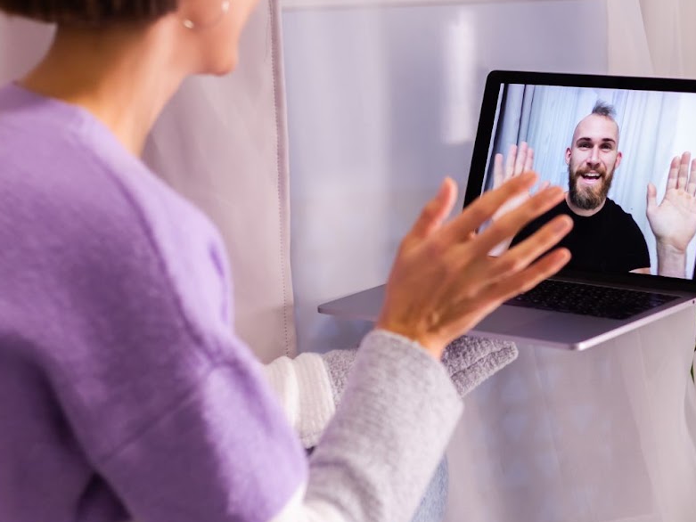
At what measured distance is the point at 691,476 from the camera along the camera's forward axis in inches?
54.3

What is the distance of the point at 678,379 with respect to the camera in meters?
1.37

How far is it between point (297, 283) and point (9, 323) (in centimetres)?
64

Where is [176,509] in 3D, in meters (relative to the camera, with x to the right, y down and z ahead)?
(-0.10, 0.14, 0.73)

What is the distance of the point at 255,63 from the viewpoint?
1224mm

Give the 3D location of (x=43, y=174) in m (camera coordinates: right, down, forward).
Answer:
(-0.17, -0.05, 0.74)

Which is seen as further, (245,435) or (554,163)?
(554,163)

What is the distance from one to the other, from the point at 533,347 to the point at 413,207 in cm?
20

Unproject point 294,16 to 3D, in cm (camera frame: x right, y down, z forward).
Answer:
(-5, -25, 129)

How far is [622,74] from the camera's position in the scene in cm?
134

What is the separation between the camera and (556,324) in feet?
3.65

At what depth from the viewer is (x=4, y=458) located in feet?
2.45

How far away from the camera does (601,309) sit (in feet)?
3.78

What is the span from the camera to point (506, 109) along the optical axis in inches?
51.6

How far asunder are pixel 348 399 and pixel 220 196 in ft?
1.38

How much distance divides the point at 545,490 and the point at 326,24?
564 millimetres

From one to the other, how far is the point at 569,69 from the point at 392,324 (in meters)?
0.63

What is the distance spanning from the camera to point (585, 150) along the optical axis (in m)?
1.24

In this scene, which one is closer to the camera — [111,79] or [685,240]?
[111,79]

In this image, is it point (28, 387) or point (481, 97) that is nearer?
point (28, 387)

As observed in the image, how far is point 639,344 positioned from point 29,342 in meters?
0.82
